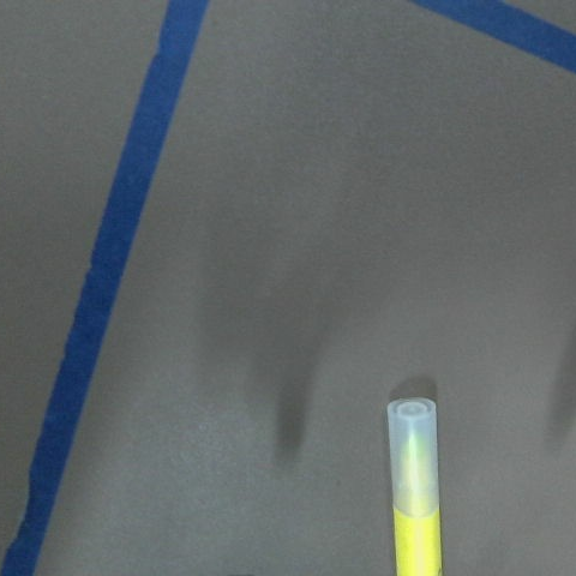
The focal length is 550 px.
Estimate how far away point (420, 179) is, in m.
0.172
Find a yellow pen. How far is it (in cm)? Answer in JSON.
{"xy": [412, 417], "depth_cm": 17.7}
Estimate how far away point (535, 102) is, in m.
0.171
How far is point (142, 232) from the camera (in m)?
0.165
